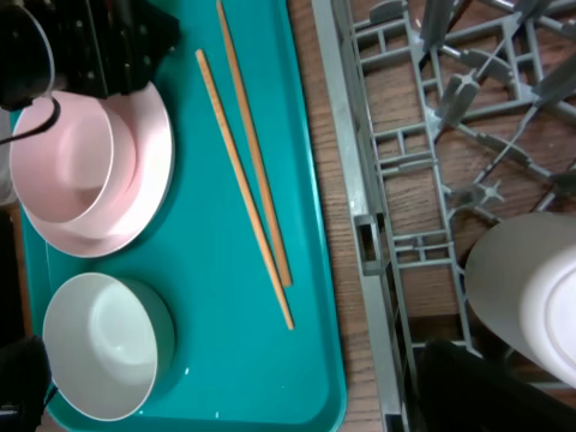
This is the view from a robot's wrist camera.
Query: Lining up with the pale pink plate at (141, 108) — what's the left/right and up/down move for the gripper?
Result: 8.0 cm left and 1.5 cm up
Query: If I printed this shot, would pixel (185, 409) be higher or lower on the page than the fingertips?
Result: Lower
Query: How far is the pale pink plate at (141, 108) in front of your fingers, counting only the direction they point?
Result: Roughly 27.0 cm
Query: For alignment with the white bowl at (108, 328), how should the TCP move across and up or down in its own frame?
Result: 11.8 cm left and 17.9 cm down
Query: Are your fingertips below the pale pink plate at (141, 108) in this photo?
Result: Yes
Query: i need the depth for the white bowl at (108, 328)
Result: Roughly 36.7 cm
